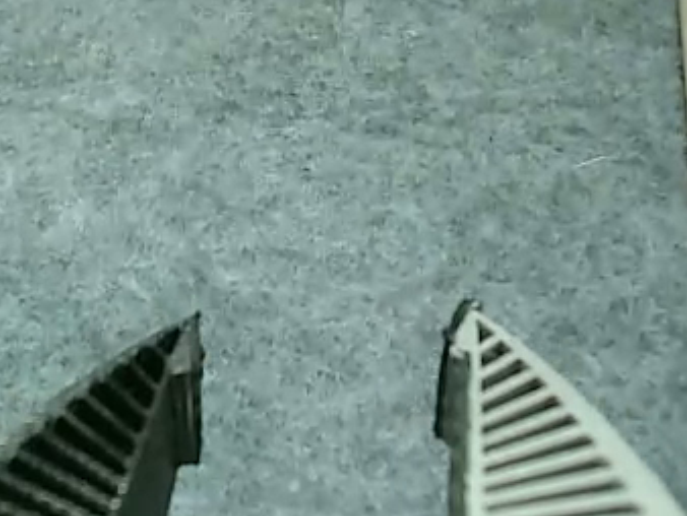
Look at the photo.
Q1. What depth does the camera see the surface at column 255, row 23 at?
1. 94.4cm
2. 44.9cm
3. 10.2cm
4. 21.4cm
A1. 4. 21.4cm

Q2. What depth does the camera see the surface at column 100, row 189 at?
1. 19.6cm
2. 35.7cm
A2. 1. 19.6cm

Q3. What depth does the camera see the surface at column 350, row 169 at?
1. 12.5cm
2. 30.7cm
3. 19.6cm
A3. 3. 19.6cm

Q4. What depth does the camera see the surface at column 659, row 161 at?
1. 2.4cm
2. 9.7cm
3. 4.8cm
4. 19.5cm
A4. 4. 19.5cm

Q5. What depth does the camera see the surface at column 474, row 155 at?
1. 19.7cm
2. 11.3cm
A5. 1. 19.7cm

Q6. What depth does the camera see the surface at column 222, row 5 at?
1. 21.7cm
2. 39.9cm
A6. 1. 21.7cm

